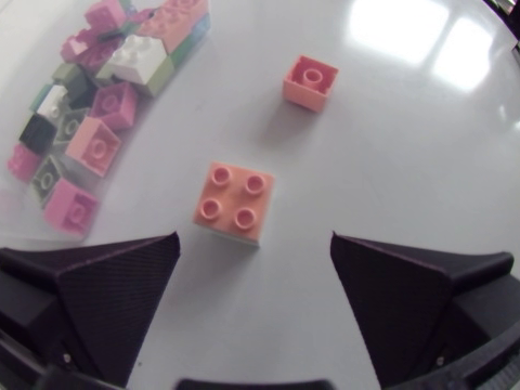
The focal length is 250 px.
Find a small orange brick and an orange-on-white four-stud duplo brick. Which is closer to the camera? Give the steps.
Small orange brick: pixel (309, 82), depth ≈ 15.6 cm
Orange-on-white four-stud duplo brick: pixel (235, 203), depth ≈ 11.0 cm
Comparison: 11.0 < 15.6
Closer to the camera: orange-on-white four-stud duplo brick
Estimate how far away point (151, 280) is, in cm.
7.9
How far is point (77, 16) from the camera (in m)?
0.288
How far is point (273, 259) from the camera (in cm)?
13.7
